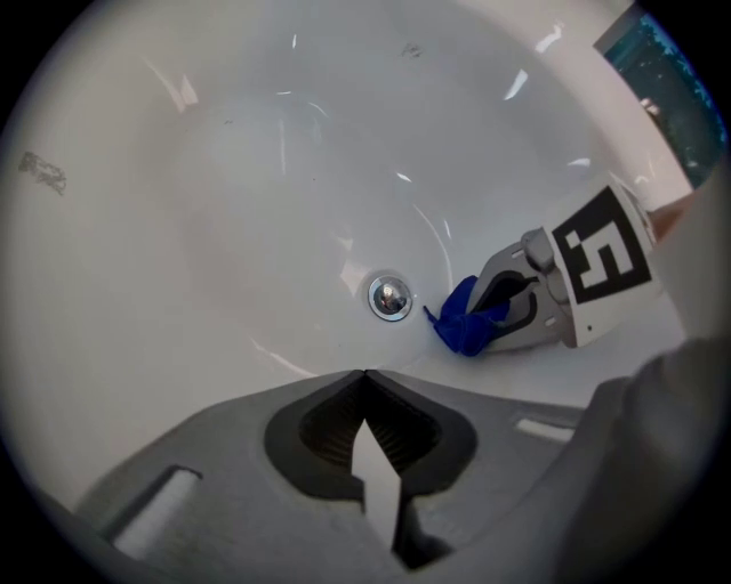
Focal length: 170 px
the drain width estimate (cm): 7
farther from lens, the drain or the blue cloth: drain
